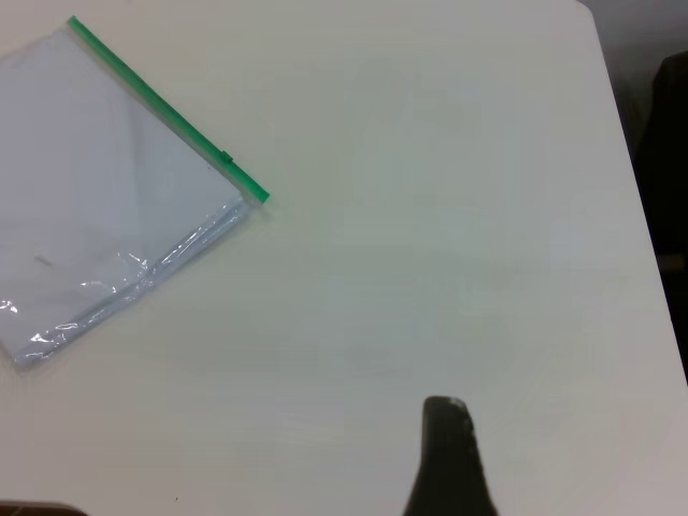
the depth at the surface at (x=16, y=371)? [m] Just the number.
0.480
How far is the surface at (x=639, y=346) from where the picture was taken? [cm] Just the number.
50.9
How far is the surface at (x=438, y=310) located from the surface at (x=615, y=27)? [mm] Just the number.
497
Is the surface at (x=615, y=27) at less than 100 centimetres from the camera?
Yes.
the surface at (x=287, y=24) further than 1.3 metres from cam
No.
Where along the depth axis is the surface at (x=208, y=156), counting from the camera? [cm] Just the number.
58.6
